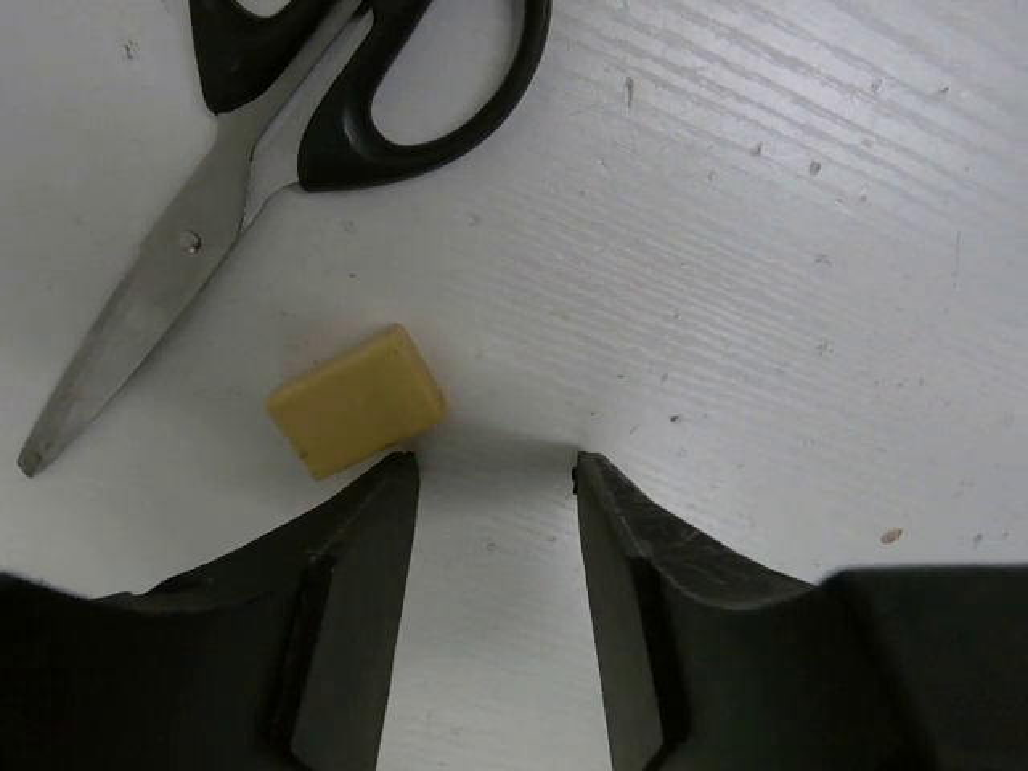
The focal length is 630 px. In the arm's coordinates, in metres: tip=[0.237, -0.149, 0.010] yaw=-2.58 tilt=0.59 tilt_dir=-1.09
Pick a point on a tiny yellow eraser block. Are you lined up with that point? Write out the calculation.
Tiny yellow eraser block: pixel (373, 397)
Going straight down, the gripper lands at: (493, 458)
Gap right in the picture: about -0.026 m
Gap up in the picture: about 0.019 m
Picture right, in the arm's axes = (cos(yaw), sin(yaw)) = (cos(-2.58), sin(-2.58)) = (-0.846, -0.533)
Picture up, in the arm's axes = (-sin(yaw), cos(yaw)) = (0.533, -0.846)
Move = gap right * picture right + gap up * picture up = -0.026 * (-0.846, -0.533) + 0.019 * (0.533, -0.846) = (0.032, -0.002) m
Target = tip + move = (0.237, -0.149) + (0.032, -0.002) = (0.269, -0.151) m
Distance to move = sqrt(0.032^2 + (-0.002)^2) = 0.032 m
Lined up (within 0.02 m)? 0.032 >= 0.02, so no
